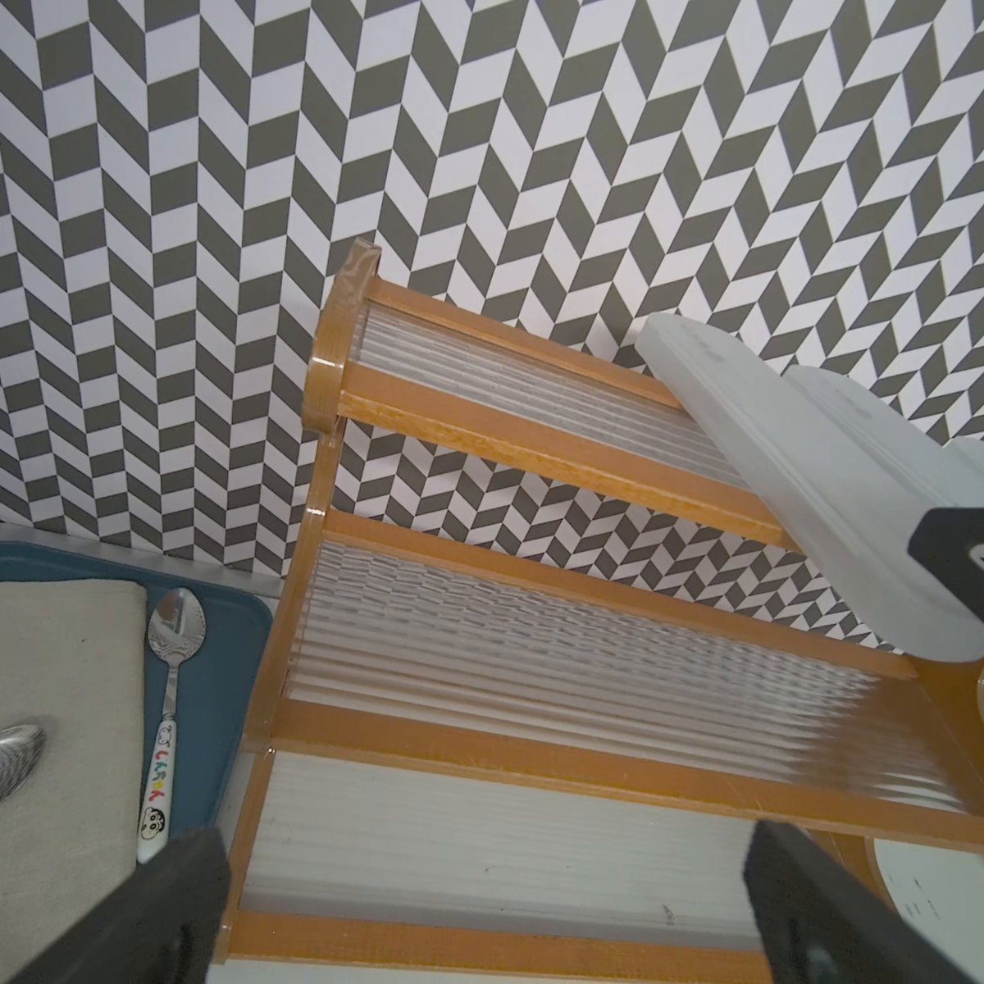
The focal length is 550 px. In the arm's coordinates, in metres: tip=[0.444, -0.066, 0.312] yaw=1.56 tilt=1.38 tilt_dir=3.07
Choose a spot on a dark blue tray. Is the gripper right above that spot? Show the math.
Dark blue tray: pixel (221, 629)
Spot straight below the gripper: below the image
Offset right in the image ≈ -0.104 m
Offset up in the image ≈ 0.252 m
Image right, in the arm's axes = (cos(yaw), sin(yaw)) = (cos(1.56), sin(1.56)) = (0.011, 1.000)
Image up, in the arm's axes = (-sin(yaw), cos(yaw)) = (-1.000, 0.011)
Move = offset right × image right + offset up × image up = -0.104 × (0.011, 1.000) + 0.252 × (-1.000, 0.011) = (-0.253, -0.101) m
Goal = tip + move = (0.444, -0.066) + (-0.253, -0.101) = (0.191, -0.167) m
Distance to move = √((-0.253)² + (-0.101)²) = 0.272 m
Lined up (within 0.02 m)? 0.272 ≥ 0.02, so no
